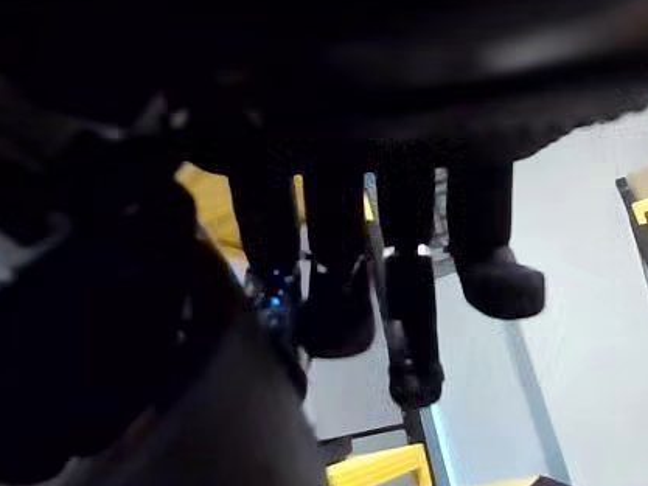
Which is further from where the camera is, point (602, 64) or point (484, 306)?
point (484, 306)

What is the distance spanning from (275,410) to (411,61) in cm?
5.4

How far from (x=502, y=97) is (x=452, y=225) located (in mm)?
55

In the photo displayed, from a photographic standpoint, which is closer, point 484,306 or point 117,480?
point 117,480

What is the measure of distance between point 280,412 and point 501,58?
0.191 ft

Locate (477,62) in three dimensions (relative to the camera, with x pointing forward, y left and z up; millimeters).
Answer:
(50, -16, 19)

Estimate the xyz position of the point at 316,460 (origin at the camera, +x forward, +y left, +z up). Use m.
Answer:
(0.080, 0.001, -0.039)

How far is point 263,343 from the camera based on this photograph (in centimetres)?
7.3

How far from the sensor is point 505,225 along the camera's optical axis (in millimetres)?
107

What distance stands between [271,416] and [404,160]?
0.046m

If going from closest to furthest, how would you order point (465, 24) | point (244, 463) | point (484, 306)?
1. point (465, 24)
2. point (244, 463)
3. point (484, 306)

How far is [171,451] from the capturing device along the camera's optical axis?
0.202 feet

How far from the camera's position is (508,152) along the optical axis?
74 millimetres

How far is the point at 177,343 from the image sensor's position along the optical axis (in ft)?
0.208

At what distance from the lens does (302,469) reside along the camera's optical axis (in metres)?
0.075

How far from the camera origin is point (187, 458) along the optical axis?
63mm

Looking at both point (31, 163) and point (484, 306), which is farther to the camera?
point (484, 306)

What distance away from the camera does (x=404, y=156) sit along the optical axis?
0.233 ft

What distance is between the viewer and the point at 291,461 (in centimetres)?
7.4

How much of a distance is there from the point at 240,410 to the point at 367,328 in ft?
0.143

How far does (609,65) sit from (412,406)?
8.9cm

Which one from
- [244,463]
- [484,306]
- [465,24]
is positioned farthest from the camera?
[484,306]

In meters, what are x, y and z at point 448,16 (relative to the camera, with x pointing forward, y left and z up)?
(0.047, -0.012, 0.022)
